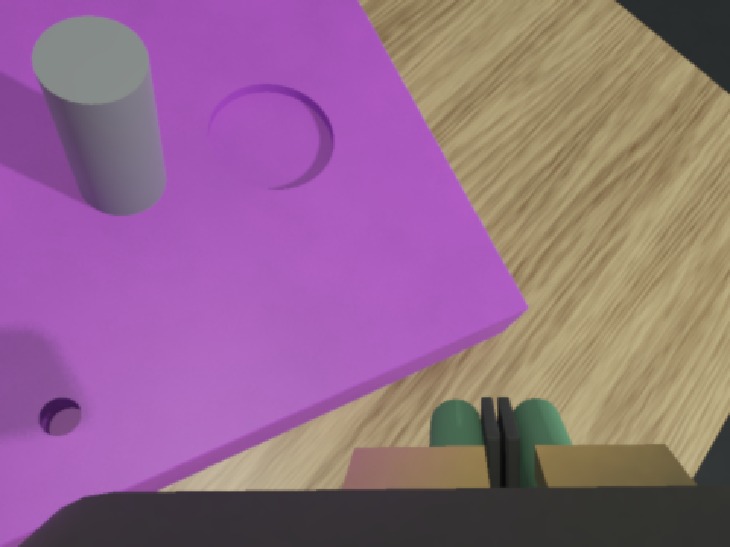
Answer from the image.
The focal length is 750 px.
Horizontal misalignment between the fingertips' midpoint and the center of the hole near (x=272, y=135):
14.1 centimeters
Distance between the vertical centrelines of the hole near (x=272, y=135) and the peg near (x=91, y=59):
5.5 centimeters
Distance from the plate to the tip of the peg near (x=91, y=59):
6.6 centimeters
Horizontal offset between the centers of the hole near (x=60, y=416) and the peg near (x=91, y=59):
8.4 centimeters
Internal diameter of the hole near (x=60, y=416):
1.2 centimeters
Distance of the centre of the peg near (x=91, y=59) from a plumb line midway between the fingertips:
14.5 centimeters
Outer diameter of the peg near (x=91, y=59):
2.9 centimeters
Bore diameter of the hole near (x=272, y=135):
4.7 centimeters
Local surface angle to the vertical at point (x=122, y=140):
0 deg
